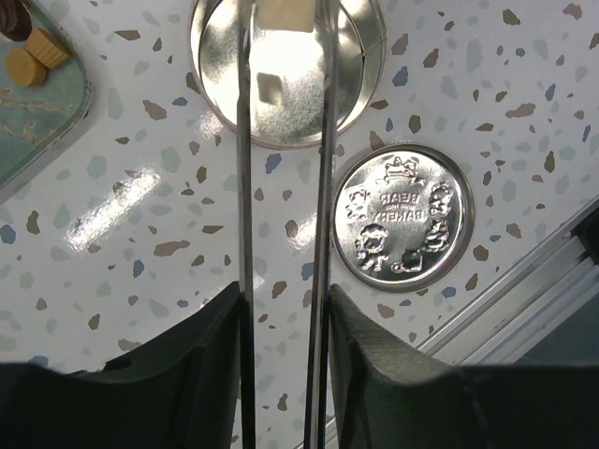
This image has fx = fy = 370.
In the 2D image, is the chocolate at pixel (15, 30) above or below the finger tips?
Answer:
Above.
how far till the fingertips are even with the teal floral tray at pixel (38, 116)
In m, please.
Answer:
0.169
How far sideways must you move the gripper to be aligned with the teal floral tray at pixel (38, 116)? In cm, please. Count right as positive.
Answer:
-19.6
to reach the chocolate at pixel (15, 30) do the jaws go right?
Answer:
Nope.
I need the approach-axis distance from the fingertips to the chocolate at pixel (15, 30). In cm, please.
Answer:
19.5
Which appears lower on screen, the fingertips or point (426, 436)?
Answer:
Point (426, 436).
